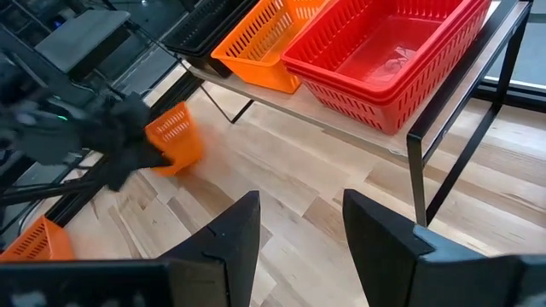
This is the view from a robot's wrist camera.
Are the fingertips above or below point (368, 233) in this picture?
In the picture, the fingertips are above point (368, 233).
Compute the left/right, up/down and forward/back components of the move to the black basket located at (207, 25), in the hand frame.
4.8 inches to the left, 3.7 inches up and 15.1 inches forward in the hand's frame.
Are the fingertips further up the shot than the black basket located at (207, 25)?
No.
